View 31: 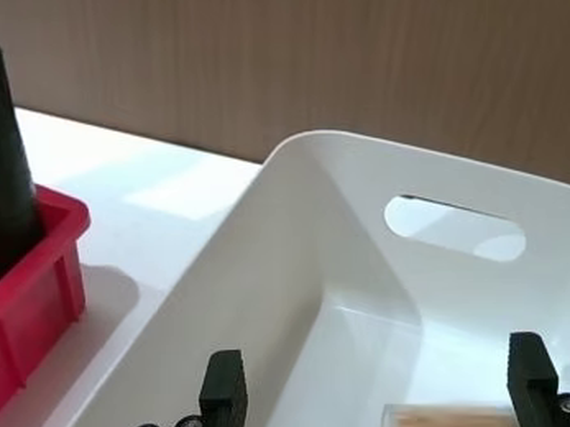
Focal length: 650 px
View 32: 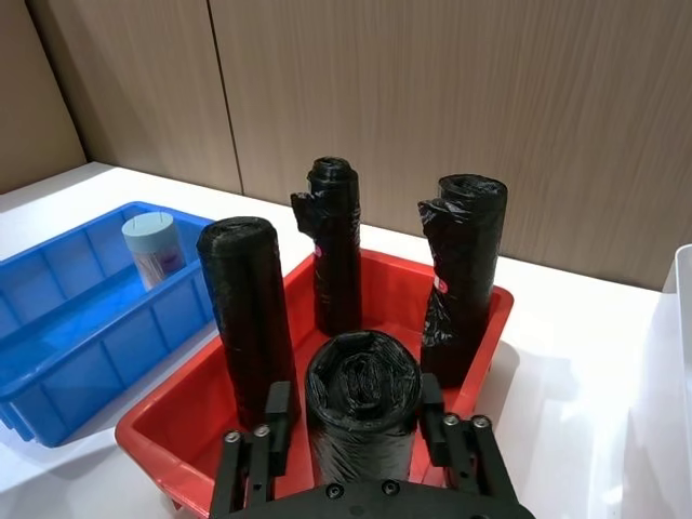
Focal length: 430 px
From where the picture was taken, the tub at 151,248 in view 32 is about 41.1 centimetres away.
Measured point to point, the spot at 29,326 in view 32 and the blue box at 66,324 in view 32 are 3.3 centimetres apart.
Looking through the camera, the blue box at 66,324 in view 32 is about 42.1 centimetres away.
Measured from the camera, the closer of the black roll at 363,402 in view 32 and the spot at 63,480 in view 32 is the black roll at 363,402 in view 32.
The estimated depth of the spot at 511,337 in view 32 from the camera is 39.2 centimetres.
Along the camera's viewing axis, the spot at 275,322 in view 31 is 36.3 centimetres out.
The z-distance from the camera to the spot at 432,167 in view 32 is 49.2 centimetres.
